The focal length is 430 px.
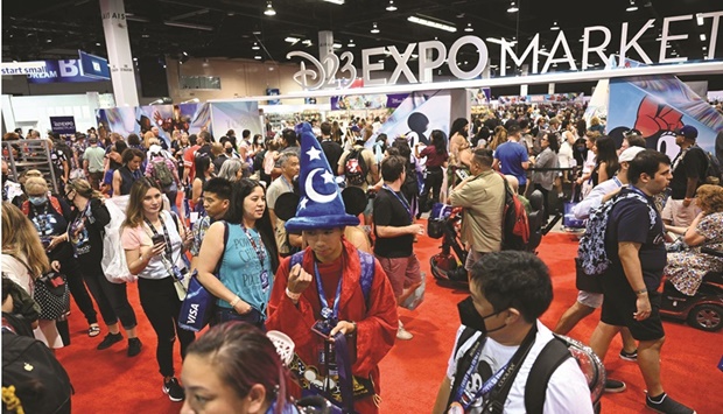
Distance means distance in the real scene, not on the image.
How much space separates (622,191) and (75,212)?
170 inches

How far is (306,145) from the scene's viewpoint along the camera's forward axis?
1928 mm

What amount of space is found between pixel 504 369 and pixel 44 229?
167 inches

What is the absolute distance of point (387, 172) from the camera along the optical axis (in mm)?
3498

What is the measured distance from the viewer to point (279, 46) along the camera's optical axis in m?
22.8

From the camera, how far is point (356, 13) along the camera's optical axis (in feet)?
52.2

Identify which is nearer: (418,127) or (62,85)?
(418,127)

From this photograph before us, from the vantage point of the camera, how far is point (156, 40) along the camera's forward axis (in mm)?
17312

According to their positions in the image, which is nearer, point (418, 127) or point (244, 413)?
point (244, 413)

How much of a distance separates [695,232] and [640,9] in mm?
15361

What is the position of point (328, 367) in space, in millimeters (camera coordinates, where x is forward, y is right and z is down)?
(1815, -140, 678)

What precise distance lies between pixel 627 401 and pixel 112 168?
6649 mm

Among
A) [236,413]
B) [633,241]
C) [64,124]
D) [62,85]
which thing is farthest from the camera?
[62,85]

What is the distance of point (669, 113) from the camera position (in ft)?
20.1

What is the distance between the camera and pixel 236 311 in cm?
252

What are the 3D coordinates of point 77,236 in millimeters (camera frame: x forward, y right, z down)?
(3760, -2479, 255)

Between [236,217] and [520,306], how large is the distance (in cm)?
172

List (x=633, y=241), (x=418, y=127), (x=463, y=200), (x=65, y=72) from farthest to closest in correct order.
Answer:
1. (x=65, y=72)
2. (x=418, y=127)
3. (x=463, y=200)
4. (x=633, y=241)

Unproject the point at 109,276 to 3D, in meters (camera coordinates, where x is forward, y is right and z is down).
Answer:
(3.46, -2.03, 0.56)

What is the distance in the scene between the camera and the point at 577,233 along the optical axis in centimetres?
654

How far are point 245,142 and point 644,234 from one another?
843 cm

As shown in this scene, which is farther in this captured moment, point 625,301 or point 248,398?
point 625,301

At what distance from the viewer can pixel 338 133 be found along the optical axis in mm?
10086
